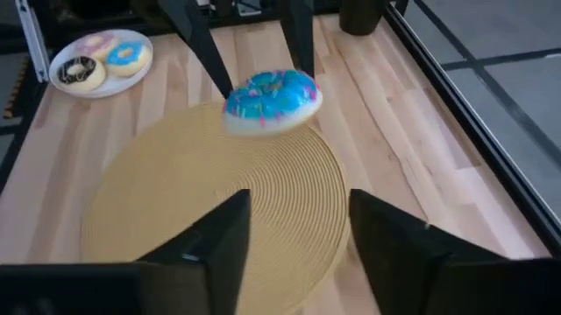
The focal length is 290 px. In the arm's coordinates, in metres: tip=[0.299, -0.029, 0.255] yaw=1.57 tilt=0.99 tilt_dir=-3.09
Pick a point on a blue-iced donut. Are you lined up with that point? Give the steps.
Blue-iced donut: pixel (275, 101)
Spot straight below the gripper: (305, 307)
Error right in the image ≈ -0.011 m
Error up in the image ≈ 0.038 m
Image right, in the arm's axes = (cos(yaw), sin(yaw)) = (cos(1.57), sin(1.57)) = (0.001, 1.000)
Image up, in the arm's axes = (-sin(yaw), cos(yaw)) = (-1.000, 0.001)
Move = error right × image right + error up × image up = -0.011 × (0.001, 1.000) + 0.038 × (-1.000, 0.001) = (-0.038, -0.011) m
New position = tip + move = (0.299, -0.029) + (-0.038, -0.011) = (0.261, -0.040) m
Distance to move = √((-0.038)² + (-0.011)²) = 0.040 m
Lined up (within 0.02 m)? 0.040 ≥ 0.02, so no
